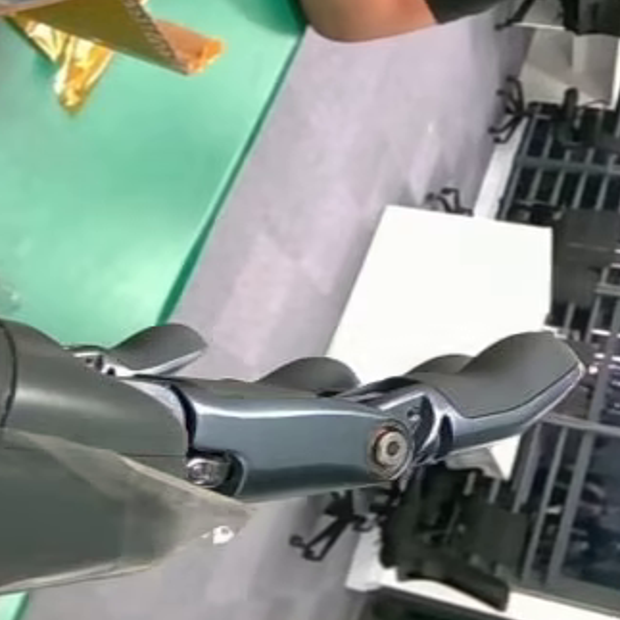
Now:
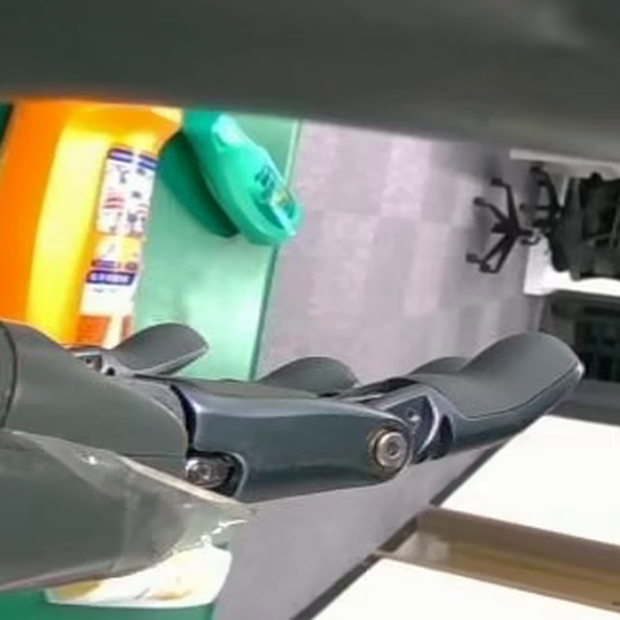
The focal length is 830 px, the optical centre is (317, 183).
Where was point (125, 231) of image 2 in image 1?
out of view
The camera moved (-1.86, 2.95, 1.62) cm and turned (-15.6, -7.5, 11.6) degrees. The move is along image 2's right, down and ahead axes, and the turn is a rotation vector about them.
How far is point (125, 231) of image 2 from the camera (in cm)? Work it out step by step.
In image 1: out of view, so can't triangulate
Estimated depth ~ 24.4 cm
